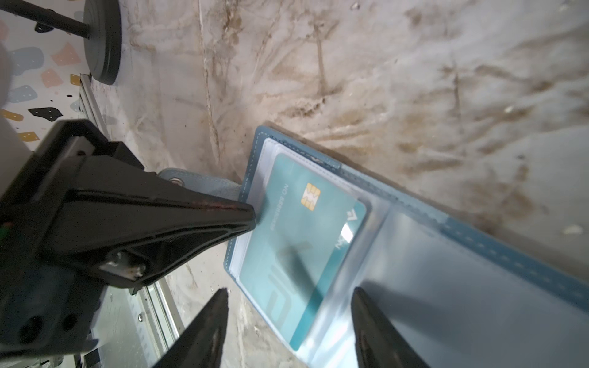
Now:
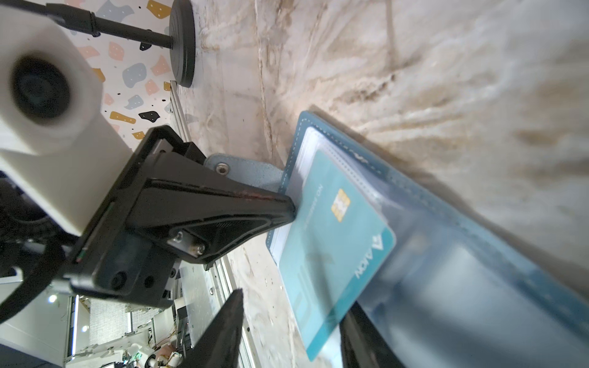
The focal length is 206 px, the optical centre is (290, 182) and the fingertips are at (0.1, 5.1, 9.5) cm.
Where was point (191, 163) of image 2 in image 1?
[133, 169]
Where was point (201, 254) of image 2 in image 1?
[141, 275]
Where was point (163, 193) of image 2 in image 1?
[96, 208]
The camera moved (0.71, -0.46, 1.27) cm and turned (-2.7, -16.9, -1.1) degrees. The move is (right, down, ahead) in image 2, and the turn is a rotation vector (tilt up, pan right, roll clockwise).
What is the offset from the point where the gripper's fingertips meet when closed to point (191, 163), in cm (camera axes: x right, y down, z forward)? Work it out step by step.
Match in image 1: (133, 169)
Lens distortion: small
With the camera's turn undone = (133, 169) rotated by (2.7, 16.9, 1.1) degrees = (213, 160)
Disparity in x = 213 − 191 = 22 px
Pixels from centre = 213 − 290 = -77 px
Depth = (focal length × move right − pixels from centre × move ahead) / disparity = (206 × 0.71 − (-77) × 1.27) / 22 = (146.26 − (-97.79)) / 22 = 244.05 / 22 = 11.1 cm
Right of the camera = (x − centre x) × depth / focal length = (191 − 290) × 11.1 / 206 = -5.3 cm
Down from the camera = (y − centre y) × depth / focal length = (163 − 182) × 11.1 / 206 = -1.0 cm
Offset = (right, down, depth) − fingertips = (-5.3, -1.0, 11.1) − (0.1, 5.1, 9.5) = (-5.4, -6.1, 1.6) cm
Between the fingers? no
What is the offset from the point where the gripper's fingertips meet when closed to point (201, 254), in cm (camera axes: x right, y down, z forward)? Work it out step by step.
Match in image 1: (141, 275)
Lens distortion: small
With the camera's turn undone = (141, 275) rotated by (2.7, 16.9, 1.1) degrees = (220, 249)
Disparity in x = 220 − 201 = 19 px
Pixels from centre = 220 − 290 = -70 px
Depth = (focal length × move right − pixels from centre × move ahead) / disparity = (206 × 0.71 − (-70) × 1.27) / 19 = (146.26 − (-88.9)) / 19 = 235.16 / 19 = 12.4 cm
Right of the camera ≈ -5.3 cm
Down from the camera ≈ 4.0 cm
Offset = (right, down, depth) − fingertips = (-5.3, 4.0, 12.4) − (0.1, 5.1, 9.5) = (-5.4, -1.1, 2.9) cm
Between the fingers? no
